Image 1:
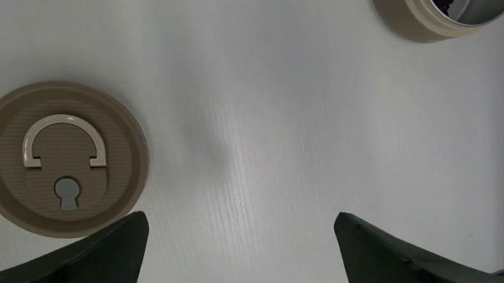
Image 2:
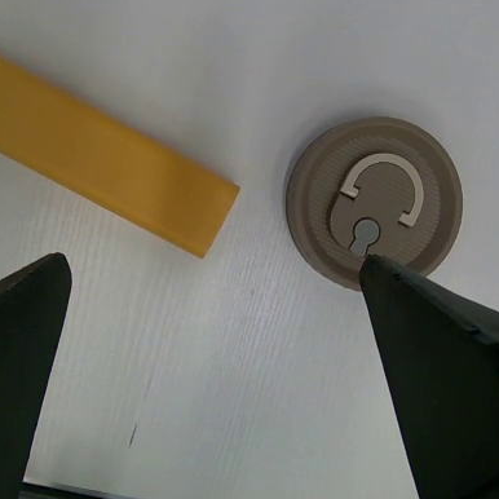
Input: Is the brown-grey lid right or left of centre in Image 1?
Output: left
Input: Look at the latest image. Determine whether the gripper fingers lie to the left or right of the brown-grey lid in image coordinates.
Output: left
